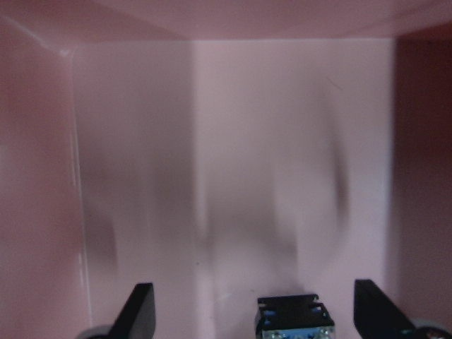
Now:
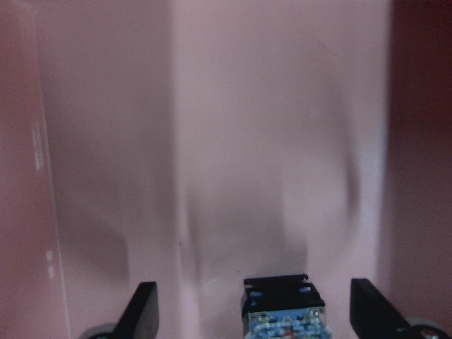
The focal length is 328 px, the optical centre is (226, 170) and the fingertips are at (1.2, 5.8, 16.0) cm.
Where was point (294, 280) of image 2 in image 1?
[305, 299]
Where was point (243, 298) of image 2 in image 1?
[257, 316]
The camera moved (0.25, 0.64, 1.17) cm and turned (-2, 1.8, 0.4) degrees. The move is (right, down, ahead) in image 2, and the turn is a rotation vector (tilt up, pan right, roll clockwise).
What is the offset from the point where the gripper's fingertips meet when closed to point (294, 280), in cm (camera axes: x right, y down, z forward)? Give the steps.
Match in image 1: (305, 299)
Lens distortion: small
Corrected for the turn = (305, 299) rotated by (2, -1.8, -0.4) degrees = (294, 285)
Disparity in y = 285 - 280 = 5 px, too small to triangulate
Estimated depth ≈ 14.6 cm
Right of the camera = (x - centre x) × depth / focal length = (294 - 226) × 14.6 / 328 = 3.0 cm
Down from the camera = (y - centre y) × depth / focal length = (280 - 170) × 14.6 / 328 = 4.9 cm
Offset = (right, down, depth) - fingertips = (3.0, 4.9, 14.6) - (1.2, 5.8, 16.0) = (1.8, -0.9, -1.4) cm
If I closed now, would that point be between the fingertips? maybe
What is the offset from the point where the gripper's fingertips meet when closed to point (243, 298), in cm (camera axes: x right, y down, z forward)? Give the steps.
Match in image 1: (257, 316)
Lens distortion: small
Corrected for the turn = (257, 316) rotated by (2, -1.8, -0.4) degrees = (247, 302)
Disparity in x = 247 - 243 = 4 px, too small to triangulate
Estimated depth ≈ 13.9 cm
Right of the camera = (x - centre x) × depth / focal length = (243 - 226) × 13.9 / 328 = 0.7 cm
Down from the camera = (y - centre y) × depth / focal length = (298 - 170) × 13.9 / 328 = 5.4 cm
Offset = (right, down, depth) - fingertips = (0.7, 5.4, 13.9) - (1.2, 5.8, 16.0) = (-0.5, -0.4, -2.1) cm
If I closed now, would that point be between the fingertips? yes
